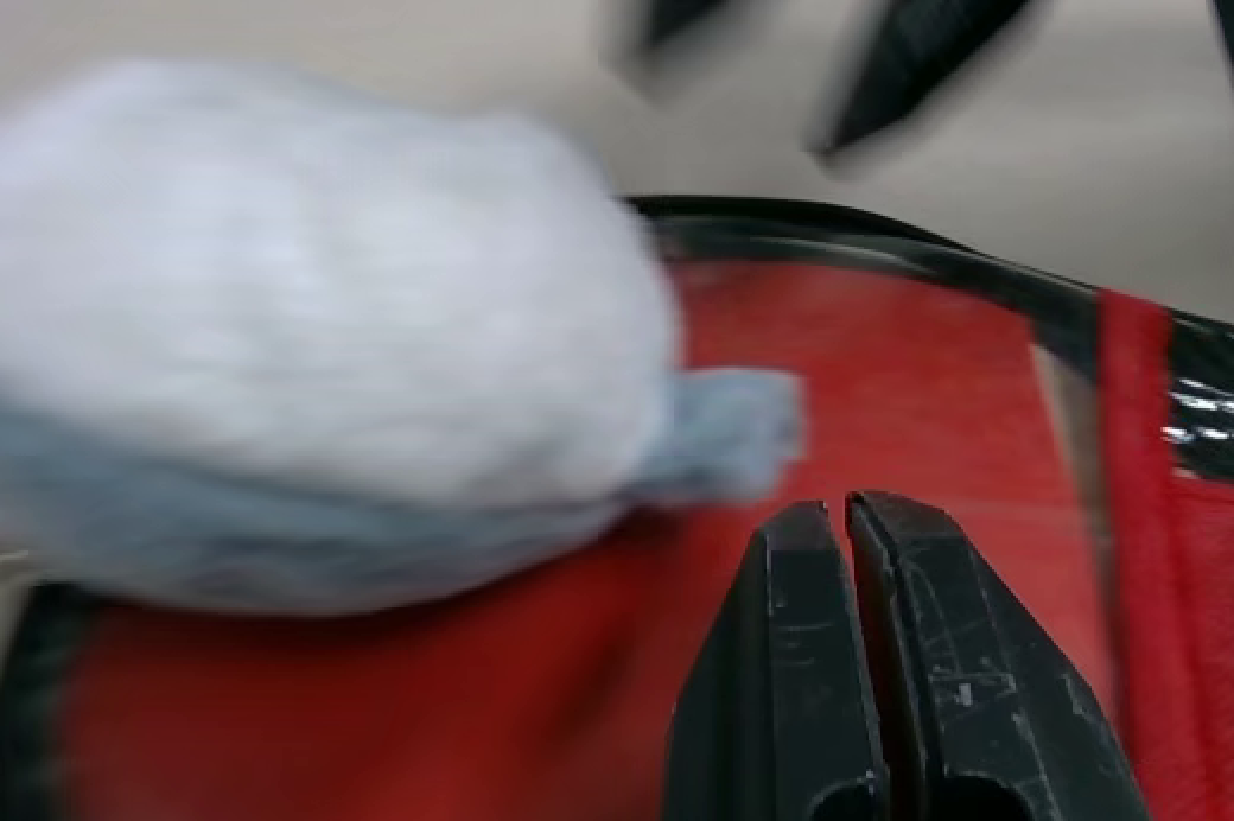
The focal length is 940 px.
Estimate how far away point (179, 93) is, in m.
0.102
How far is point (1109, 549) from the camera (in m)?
0.142
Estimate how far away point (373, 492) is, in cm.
10.0
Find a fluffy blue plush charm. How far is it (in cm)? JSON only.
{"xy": [335, 347], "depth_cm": 9.4}
